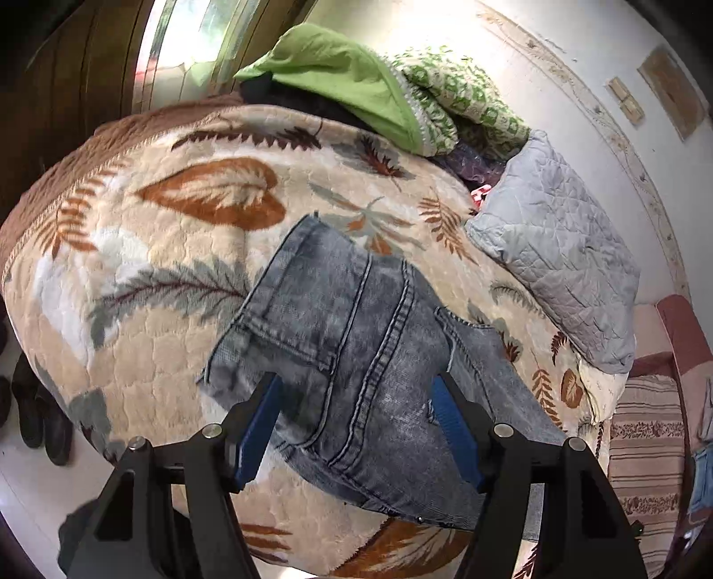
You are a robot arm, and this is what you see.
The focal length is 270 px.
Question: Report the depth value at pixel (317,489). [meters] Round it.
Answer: ~0.17 m

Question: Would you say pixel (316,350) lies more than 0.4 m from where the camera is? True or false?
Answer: False

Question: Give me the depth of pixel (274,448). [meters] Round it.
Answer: ~0.17 m

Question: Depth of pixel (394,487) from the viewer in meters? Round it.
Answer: ~0.14 m

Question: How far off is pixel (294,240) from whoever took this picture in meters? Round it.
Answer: ~0.21 m

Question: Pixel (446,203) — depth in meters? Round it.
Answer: ~0.51 m

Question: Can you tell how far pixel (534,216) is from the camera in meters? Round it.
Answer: ~0.46 m

